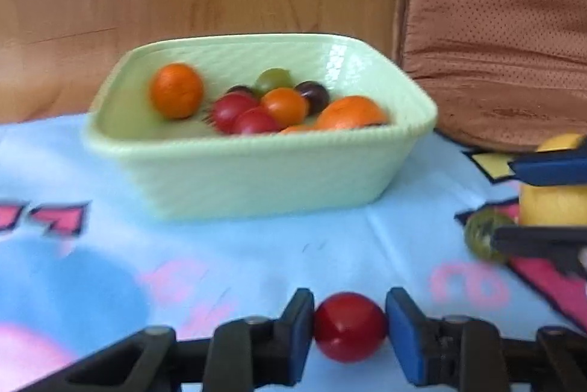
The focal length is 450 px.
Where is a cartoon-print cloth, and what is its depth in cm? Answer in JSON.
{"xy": [12, 255], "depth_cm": 17.3}
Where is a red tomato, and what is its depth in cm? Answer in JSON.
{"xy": [350, 326], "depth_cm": 13.7}
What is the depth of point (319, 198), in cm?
21.8
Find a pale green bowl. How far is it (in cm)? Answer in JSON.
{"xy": [189, 170], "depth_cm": 18.0}
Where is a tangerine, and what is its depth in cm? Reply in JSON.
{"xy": [176, 89], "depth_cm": 27.7}
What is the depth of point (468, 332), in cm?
9.5
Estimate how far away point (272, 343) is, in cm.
10.5
